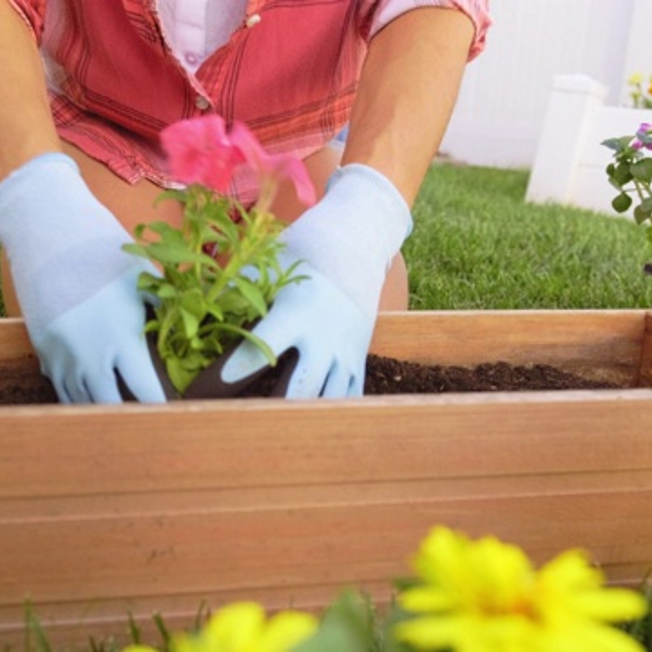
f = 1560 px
the blue gardening glove at 75,283 distance from viewpoint	1.120m
width of the blue gardening glove at 75,283 in scene	0.092m
